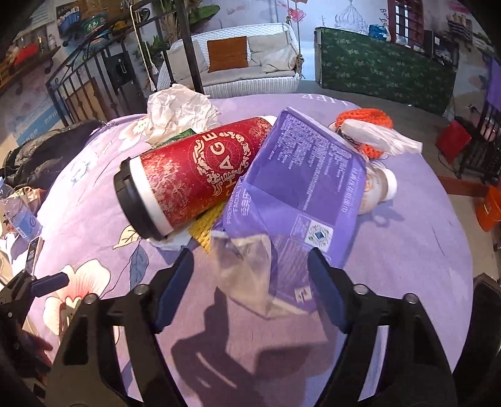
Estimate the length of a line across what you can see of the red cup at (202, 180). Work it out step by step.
True span ≈ 7.5 cm
Edges: (185, 137), (213, 207)
Span in pixels = √((213 - 185)² + (207 - 137)²) = 75 px
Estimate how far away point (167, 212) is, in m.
0.157
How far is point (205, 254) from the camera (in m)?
0.185
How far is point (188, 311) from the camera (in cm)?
14.7
